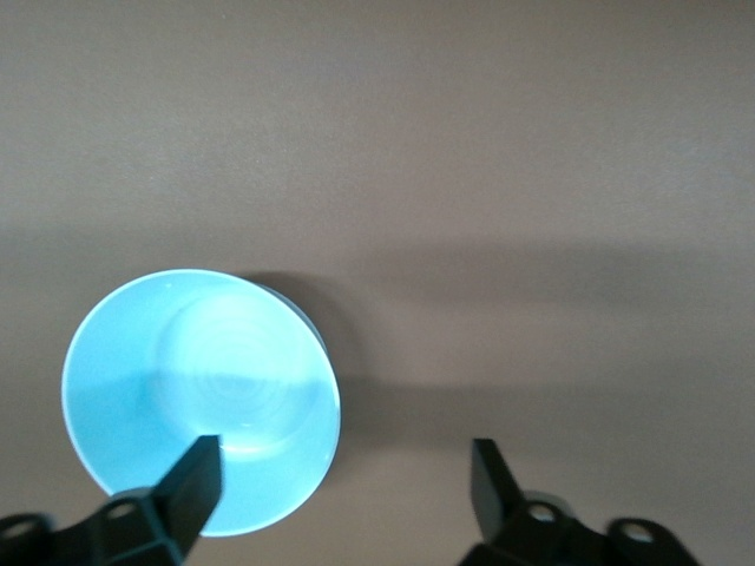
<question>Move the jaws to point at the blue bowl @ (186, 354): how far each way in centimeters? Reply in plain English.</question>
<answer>Adjust 8.6 centimetres left and 1.7 centimetres up.</answer>
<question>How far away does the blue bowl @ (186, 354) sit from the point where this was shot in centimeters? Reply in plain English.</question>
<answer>It's 22.8 centimetres away.</answer>
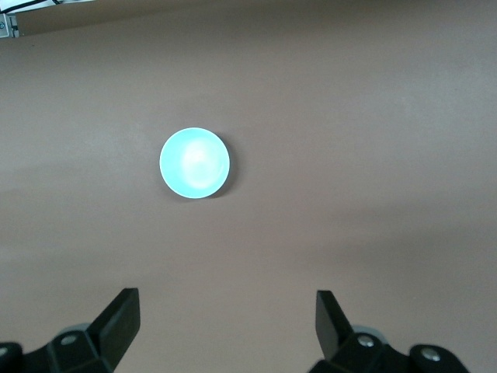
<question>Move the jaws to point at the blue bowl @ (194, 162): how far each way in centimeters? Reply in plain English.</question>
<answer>Adjust 8.8 centimetres left and 6.0 centimetres up.</answer>
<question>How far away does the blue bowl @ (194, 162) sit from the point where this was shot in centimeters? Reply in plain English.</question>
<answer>It's 55.0 centimetres away.</answer>
